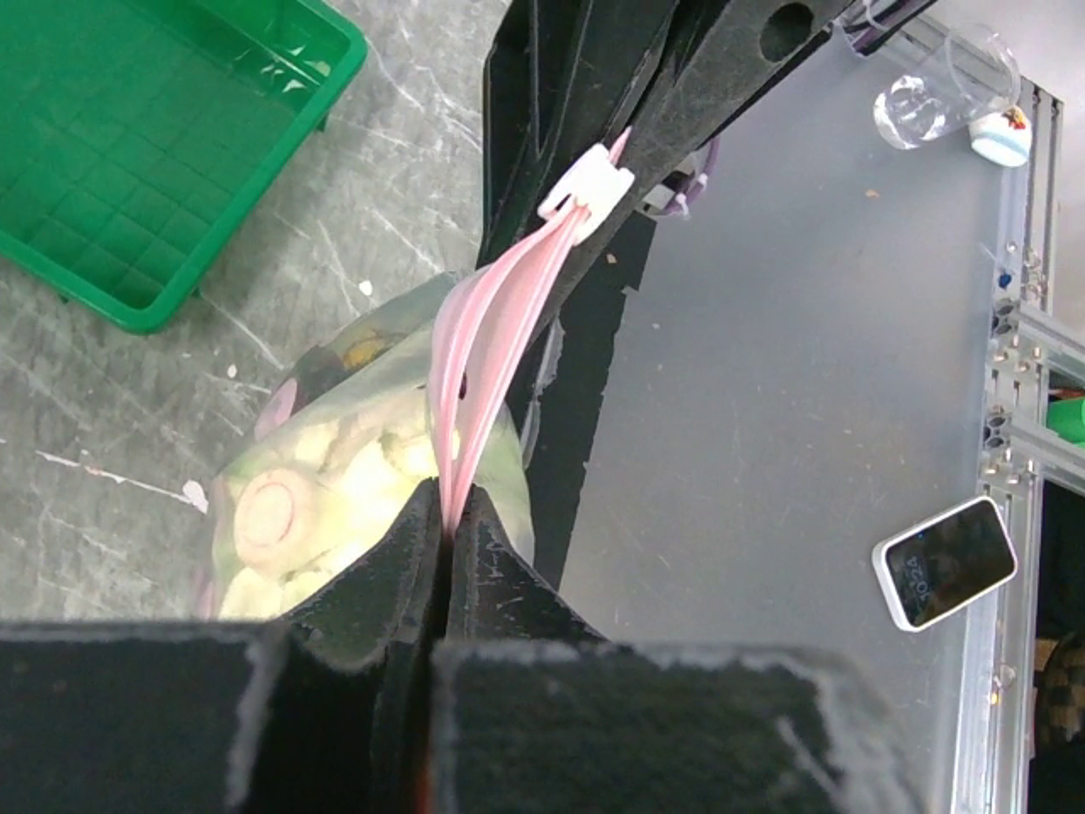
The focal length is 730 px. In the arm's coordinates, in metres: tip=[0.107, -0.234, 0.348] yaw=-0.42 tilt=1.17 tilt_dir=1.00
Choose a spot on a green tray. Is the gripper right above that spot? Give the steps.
Green tray: at (87, 126)
Where the gripper would land: (301, 567)
Gap right in the picture ≈ -0.156 m
Gap up in the picture ≈ 0.269 m
Picture right, in the arm's axes = (cos(yaw), sin(yaw)) = (cos(-0.42), sin(-0.42)) = (0.913, -0.408)
Picture up, in the arm's axes = (-sin(yaw), cos(yaw)) = (0.408, 0.913)
Move = gap right × picture right + gap up × picture up = -0.156 × (0.913, -0.408) + 0.269 × (0.408, 0.913) = (-0.033, 0.309) m
New position = tip + move = (0.107, -0.234) + (-0.033, 0.309) = (0.074, 0.075) m
Distance to move = √((-0.033)² + 0.309²) = 0.311 m
Lined up (within 0.02 m)? 0.311 ≥ 0.02, so no
